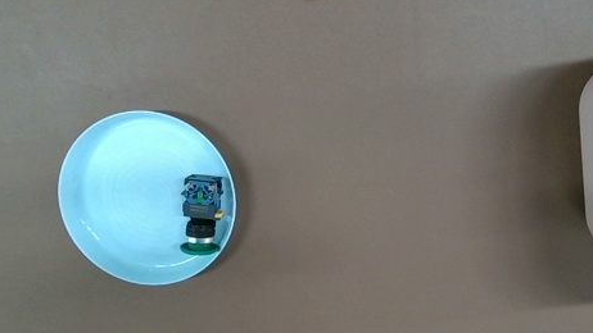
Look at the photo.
Operator: Teleop here, how wide is the light blue plate so I can set the jaws?
Robot: 18.5 cm
